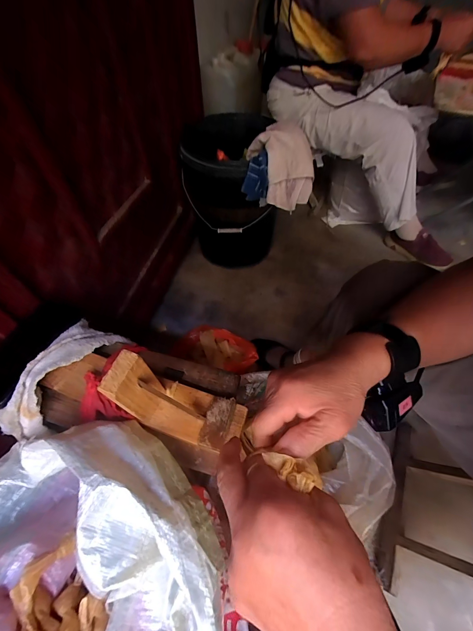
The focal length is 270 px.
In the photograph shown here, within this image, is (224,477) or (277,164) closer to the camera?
(224,477)

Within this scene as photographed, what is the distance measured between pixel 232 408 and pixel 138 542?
149 millimetres

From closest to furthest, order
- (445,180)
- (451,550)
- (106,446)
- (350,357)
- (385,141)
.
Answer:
1. (350,357)
2. (106,446)
3. (451,550)
4. (385,141)
5. (445,180)

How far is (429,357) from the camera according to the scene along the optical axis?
11.30 inches

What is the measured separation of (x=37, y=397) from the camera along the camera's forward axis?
325 millimetres

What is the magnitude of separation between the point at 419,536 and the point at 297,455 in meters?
0.574

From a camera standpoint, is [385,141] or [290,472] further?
[385,141]

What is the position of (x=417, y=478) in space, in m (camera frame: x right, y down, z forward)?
(0.388, 0.350, 0.574)

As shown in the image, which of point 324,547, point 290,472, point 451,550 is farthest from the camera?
point 451,550

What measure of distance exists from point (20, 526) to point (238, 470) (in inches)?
12.76

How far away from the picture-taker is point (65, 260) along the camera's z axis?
493mm

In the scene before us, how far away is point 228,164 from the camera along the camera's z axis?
0.666 m

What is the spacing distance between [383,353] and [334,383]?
61 millimetres

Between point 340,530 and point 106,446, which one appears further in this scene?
point 106,446

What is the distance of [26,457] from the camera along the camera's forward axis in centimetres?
28.4

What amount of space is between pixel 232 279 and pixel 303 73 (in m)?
0.644

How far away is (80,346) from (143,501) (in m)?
0.222

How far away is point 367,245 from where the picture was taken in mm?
1055

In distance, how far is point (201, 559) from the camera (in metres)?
0.232

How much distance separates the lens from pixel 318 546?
0.476ft

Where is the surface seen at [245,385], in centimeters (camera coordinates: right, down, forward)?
(2.3, 16.8, 64.8)

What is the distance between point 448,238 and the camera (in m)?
1.072

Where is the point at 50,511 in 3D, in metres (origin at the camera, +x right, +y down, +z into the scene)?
(-0.243, 0.256, 0.350)
